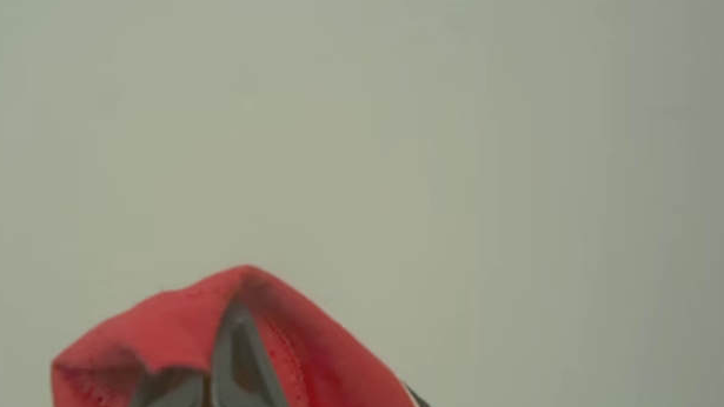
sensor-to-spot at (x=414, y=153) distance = 519 mm
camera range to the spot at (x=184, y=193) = 532 mm
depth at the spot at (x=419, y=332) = 510 mm
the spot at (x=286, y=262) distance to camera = 523 mm
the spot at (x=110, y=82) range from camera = 537 mm
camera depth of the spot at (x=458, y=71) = 520 mm
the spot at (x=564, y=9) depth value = 520 mm
